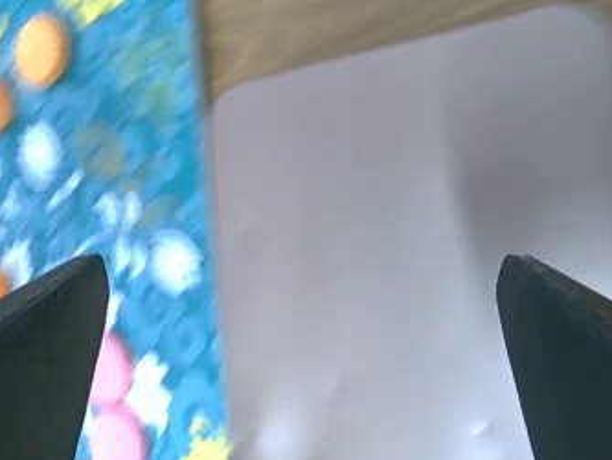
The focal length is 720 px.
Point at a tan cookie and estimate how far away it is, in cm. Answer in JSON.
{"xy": [45, 39], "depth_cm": 49.3}
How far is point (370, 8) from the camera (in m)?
0.386
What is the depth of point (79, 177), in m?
0.480
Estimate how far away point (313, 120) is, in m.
0.376
